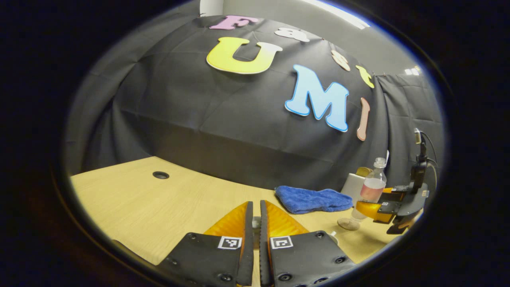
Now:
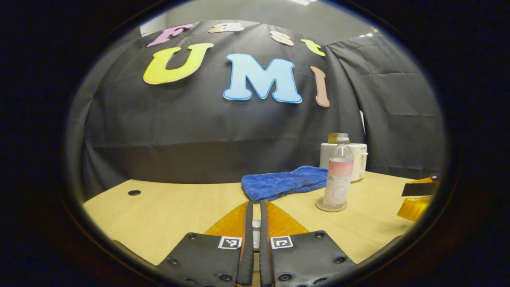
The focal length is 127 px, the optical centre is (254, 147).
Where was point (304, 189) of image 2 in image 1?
[329, 209]
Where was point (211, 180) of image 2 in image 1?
[245, 182]
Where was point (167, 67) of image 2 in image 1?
[234, 56]
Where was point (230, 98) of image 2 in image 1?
[290, 110]
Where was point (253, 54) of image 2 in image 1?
[315, 70]
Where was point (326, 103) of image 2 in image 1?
[363, 137]
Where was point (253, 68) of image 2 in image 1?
[315, 86]
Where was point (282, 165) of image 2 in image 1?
[312, 184]
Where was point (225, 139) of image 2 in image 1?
[274, 147]
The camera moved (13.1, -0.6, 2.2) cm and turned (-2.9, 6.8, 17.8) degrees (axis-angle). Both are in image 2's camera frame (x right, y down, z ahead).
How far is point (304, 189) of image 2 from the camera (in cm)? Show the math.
In image 1: (329, 209)
Lens distortion: too large to triangulate
Depth by eye ≈ 39.3 cm
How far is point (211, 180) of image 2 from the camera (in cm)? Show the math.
In image 1: (245, 182)
Lens distortion: too large to triangulate
Depth by eye ≈ 49.5 cm
